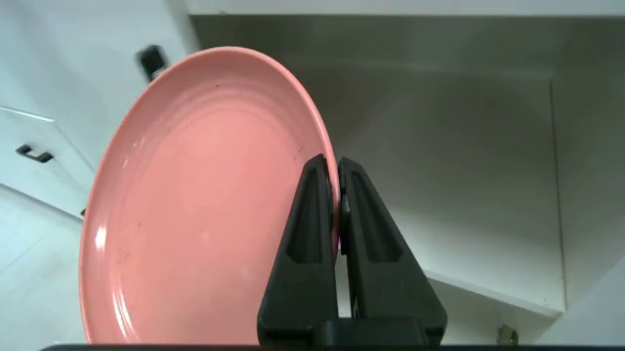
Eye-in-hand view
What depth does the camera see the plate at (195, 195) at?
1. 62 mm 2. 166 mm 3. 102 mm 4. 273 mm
2. 166 mm
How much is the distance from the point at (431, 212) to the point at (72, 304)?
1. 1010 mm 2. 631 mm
1. 1010 mm
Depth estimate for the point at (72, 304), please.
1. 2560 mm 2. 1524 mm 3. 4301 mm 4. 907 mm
4. 907 mm
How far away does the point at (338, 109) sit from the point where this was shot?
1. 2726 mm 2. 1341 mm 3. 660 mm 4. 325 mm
3. 660 mm
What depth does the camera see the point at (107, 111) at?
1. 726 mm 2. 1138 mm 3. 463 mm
3. 463 mm
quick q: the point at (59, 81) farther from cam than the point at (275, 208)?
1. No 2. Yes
2. Yes
